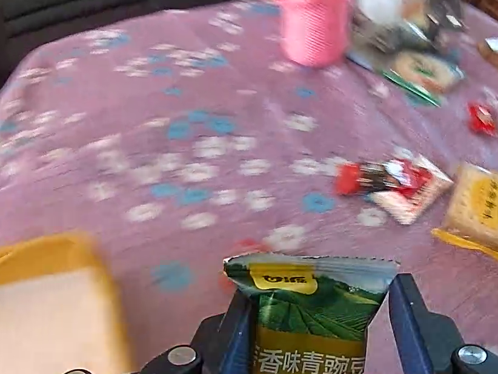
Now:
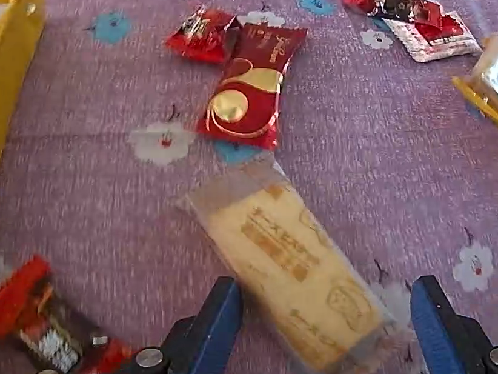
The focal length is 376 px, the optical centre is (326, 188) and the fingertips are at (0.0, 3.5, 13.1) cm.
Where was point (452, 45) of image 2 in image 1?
[429, 194]
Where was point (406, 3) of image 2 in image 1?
[385, 176]
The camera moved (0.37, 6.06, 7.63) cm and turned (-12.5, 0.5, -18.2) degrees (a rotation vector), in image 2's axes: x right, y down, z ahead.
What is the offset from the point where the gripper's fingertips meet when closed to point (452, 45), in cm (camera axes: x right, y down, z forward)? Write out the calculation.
Same point in image 1: (429, 194)
Lens distortion: too large to triangulate
Depth ≈ 22.6 cm
Right of the camera ≈ 8.4 cm
Down from the camera ≈ -9.4 cm
From the fingertips = (right, down, depth) − fingertips = (8.4, -9.4, 22.6) − (0.0, 3.5, 13.1) = (8.4, -12.9, 9.5) cm
Between the fingers? no
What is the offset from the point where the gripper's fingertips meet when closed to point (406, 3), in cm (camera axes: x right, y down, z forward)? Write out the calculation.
Same point in image 1: (385, 176)
Lens distortion: too large to triangulate
Depth ≈ 22.0 cm
Right of the camera ≈ 5.3 cm
Down from the camera ≈ -12.0 cm
From the fingertips = (right, down, depth) − fingertips = (5.3, -12.0, 22.0) − (0.0, 3.5, 13.1) = (5.3, -15.5, 8.9) cm
Between the fingers? no
